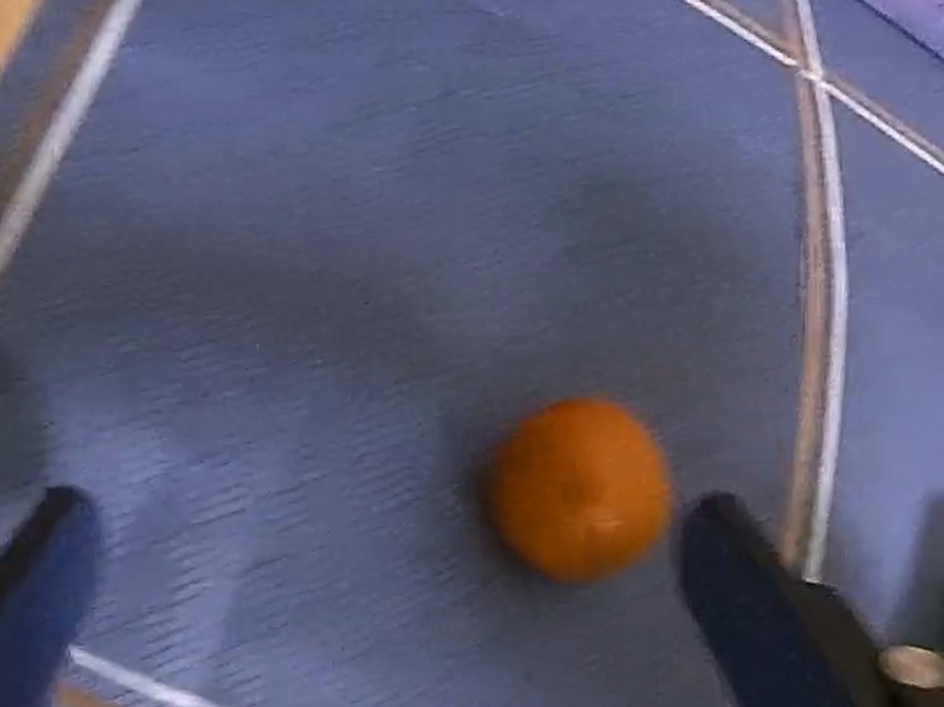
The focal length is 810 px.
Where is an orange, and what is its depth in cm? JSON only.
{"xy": [580, 486], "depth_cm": 13.8}
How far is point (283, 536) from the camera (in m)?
0.143
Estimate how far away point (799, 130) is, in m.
0.230
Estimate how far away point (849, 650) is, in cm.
6.8
